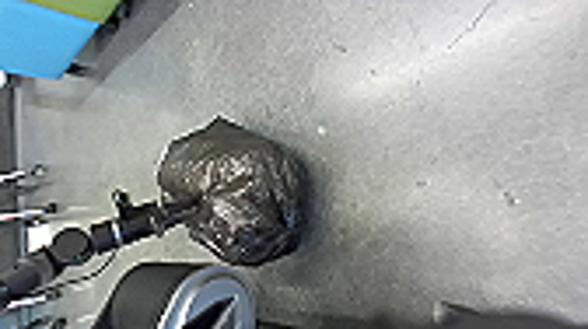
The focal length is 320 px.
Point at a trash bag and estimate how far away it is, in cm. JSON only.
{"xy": [229, 169], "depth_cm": 59.5}
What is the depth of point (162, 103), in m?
1.117
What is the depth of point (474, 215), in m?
0.497
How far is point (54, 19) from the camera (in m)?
1.163
